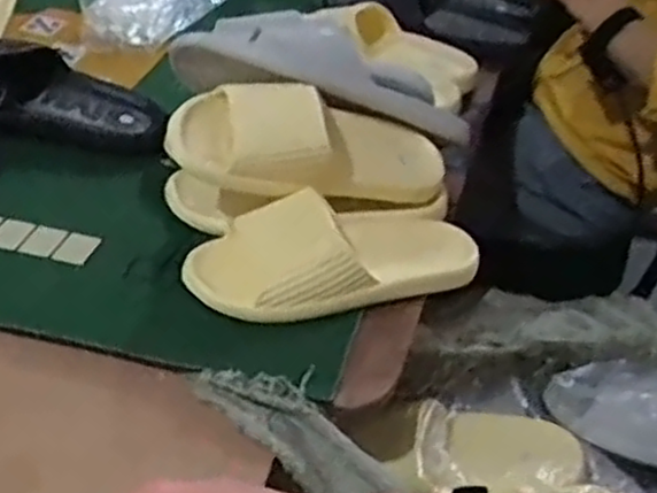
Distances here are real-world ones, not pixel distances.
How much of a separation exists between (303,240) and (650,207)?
2.323ft

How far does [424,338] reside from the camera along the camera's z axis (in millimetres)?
793

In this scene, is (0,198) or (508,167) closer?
(0,198)

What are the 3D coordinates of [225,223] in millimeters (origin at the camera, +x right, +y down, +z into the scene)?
(-92, -20, 778)

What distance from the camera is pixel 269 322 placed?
69.6 centimetres

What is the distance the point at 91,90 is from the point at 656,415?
2.137ft

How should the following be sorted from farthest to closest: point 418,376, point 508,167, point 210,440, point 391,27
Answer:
1. point 508,167
2. point 391,27
3. point 418,376
4. point 210,440

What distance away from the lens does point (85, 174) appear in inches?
33.38

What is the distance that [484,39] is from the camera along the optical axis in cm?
119.3

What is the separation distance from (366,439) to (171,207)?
28.1 centimetres

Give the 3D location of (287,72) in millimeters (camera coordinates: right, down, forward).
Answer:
(-38, -163, 820)

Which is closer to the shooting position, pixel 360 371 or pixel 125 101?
pixel 360 371

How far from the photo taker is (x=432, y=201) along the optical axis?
2.677ft

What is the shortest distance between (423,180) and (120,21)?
50.6cm

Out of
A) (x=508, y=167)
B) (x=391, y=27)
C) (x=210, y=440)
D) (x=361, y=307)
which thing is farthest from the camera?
(x=508, y=167)

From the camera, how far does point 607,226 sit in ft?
4.162

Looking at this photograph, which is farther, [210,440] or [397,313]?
[397,313]

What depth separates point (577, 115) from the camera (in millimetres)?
1223

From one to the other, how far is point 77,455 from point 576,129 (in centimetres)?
87.0

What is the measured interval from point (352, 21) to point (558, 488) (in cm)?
61.6

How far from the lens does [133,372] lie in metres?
0.660

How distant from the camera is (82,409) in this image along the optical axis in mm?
617

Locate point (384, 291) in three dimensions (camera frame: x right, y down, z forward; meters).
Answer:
(0.046, 0.037, 0.717)
